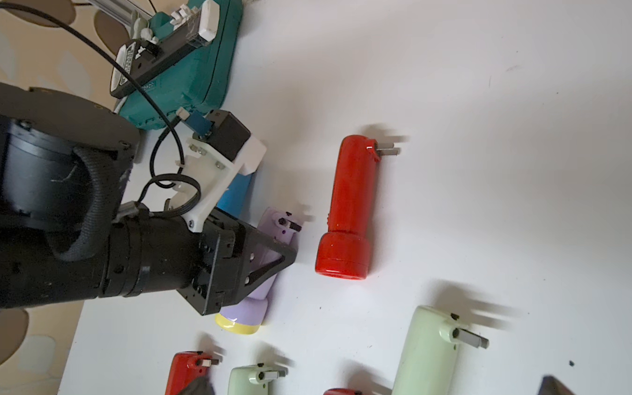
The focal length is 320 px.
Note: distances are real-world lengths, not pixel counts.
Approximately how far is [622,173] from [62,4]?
88.7 centimetres

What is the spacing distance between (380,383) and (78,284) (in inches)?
8.89

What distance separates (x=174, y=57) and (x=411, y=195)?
423 millimetres

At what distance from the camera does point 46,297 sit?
23.7 centimetres

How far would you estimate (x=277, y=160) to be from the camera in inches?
15.90

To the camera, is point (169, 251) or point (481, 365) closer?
point (481, 365)

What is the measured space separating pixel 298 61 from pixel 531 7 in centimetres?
27.3

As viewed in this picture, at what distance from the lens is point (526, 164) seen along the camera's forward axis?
21.1 cm

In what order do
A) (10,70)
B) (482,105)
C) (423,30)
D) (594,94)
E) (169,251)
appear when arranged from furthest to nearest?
(10,70), (423,30), (169,251), (482,105), (594,94)

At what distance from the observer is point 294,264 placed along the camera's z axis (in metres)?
0.340

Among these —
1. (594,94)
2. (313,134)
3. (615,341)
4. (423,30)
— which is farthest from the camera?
(313,134)

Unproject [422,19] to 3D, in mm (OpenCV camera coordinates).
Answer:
(109, -165, 312)

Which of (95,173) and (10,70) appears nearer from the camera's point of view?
(95,173)

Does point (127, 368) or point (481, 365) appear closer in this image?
point (481, 365)

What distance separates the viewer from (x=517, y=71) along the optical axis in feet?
0.767

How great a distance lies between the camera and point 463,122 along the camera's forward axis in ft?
0.831

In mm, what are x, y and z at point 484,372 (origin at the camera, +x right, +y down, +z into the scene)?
(117, 114, 194)

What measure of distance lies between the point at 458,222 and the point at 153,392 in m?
0.450

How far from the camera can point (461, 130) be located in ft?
0.830

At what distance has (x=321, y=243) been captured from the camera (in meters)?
0.272

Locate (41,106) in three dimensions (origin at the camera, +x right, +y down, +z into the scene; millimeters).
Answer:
(-154, -48, 219)

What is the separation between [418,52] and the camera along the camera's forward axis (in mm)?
305

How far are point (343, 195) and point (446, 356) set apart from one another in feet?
0.481
